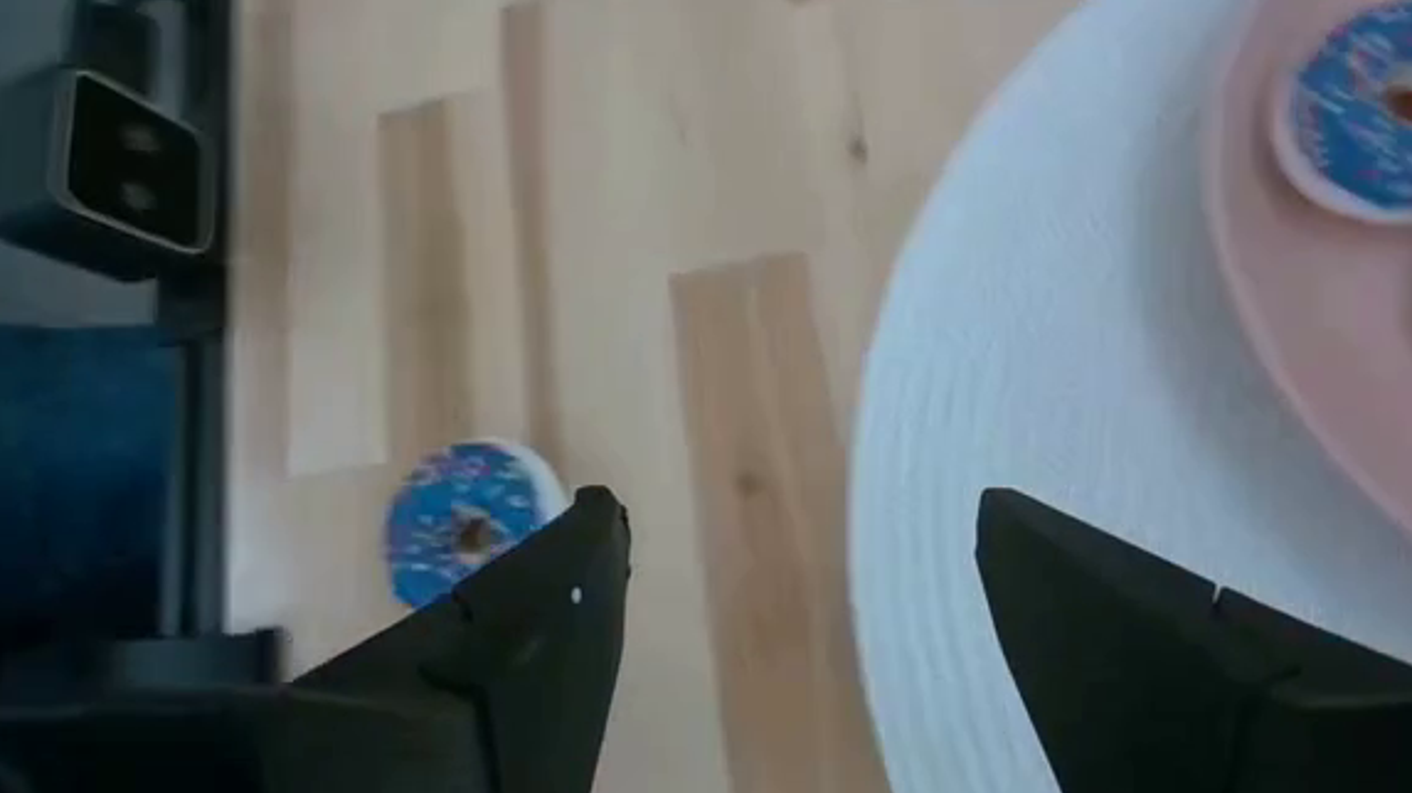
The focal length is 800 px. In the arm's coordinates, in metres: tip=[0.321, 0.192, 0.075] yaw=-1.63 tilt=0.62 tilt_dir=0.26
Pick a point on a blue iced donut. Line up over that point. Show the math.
Blue iced donut: pixel (1398, 102)
Spot straight below the gripper: (845, 541)
Error right in the picture ≈ 0.119 m
Error up in the picture ≈ 0.089 m
Picture right, in the arm's axes = (cos(yaw), sin(yaw)) = (cos(-1.63), sin(-1.63)) = (-0.059, -0.998)
Picture up, in the arm's axes = (-sin(yaw), cos(yaw)) = (0.998, -0.059)
Move = error right × picture right + error up × picture up = 0.119 × (-0.059, -0.998) + 0.089 × (0.998, -0.059) = (0.082, -0.124) m
New position = tip + move = (0.321, 0.192) + (0.082, -0.124) = (0.403, 0.068) m
Length of the move = √(0.082² + (-0.124)²) = 0.149 m
Lined up already (within 0.02 m)? 0.149 ≥ 0.02, so no
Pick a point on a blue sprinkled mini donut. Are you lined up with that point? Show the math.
Blue sprinkled mini donut: pixel (476, 498)
Spot straight below the gripper: (845, 541)
Error right in the picture ≈ -0.089 m
Error up in the picture ≈ 0.011 m
Picture right, in the arm's axes = (cos(yaw), sin(yaw)) = (cos(-1.63), sin(-1.63)) = (-0.059, -0.998)
Picture up, in the arm's axes = (-sin(yaw), cos(yaw)) = (0.998, -0.059)
Move = error right × picture right + error up × picture up = -0.089 × (-0.059, -0.998) + 0.011 × (0.998, -0.059) = (0.016, 0.088) m
New position = tip + move = (0.321, 0.192) + (0.016, 0.088) = (0.337, 0.280) m
Length of the move = √(0.016² + 0.088²) = 0.089 m
Lined up (within 0.02 m)? 0.089 ≥ 0.02, so no
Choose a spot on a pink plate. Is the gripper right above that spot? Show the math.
Pink plate: pixel (1331, 279)
Spot straight below the gripper: (845, 541)
Error right in the picture ≈ 0.107 m
Error up in the picture ≈ 0.054 m
Picture right, in the arm's axes = (cos(yaw), sin(yaw)) = (cos(-1.63), sin(-1.63)) = (-0.059, -0.998)
Picture up, in the arm's axes = (-sin(yaw), cos(yaw)) = (0.998, -0.059)
Move = error right × picture right + error up × picture up = 0.107 × (-0.059, -0.998) + 0.054 × (0.998, -0.059) = (0.048, -0.110) m
New position = tip + move = (0.321, 0.192) + (0.048, -0.110) = (0.369, 0.082) m
Length of the move = √(0.048² + (-0.110)²) = 0.120 m
Lined up (within 0.02 m)? 0.120 ≥ 0.02, so no
